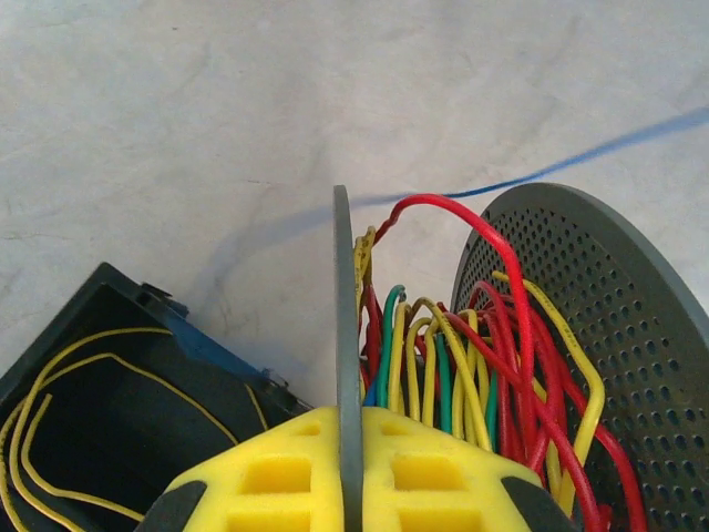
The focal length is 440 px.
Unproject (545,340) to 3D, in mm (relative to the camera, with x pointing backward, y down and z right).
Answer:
(-124, 21, 57)

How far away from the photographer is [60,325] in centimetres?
24.7

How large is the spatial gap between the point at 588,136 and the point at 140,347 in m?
0.414

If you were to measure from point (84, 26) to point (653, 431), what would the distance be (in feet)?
1.578

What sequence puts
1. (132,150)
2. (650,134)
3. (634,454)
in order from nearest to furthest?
(634,454)
(132,150)
(650,134)

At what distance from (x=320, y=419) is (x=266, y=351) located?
0.831 ft

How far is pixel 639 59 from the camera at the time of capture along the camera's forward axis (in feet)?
1.348

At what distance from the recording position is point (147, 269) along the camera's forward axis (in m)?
0.335

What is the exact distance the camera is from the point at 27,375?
0.789ft

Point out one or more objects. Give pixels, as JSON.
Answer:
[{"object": "cables", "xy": [443, 365]}]

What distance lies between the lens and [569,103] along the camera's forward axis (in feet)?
1.294

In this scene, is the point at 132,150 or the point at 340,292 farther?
the point at 132,150

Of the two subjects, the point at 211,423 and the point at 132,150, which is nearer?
the point at 211,423

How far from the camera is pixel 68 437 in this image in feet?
0.925

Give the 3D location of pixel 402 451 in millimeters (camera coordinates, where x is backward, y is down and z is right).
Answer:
(-71, 30, 9)

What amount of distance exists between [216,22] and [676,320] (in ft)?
1.385

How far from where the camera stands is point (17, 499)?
0.730 feet

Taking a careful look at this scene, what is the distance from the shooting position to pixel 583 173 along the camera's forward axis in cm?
37.9
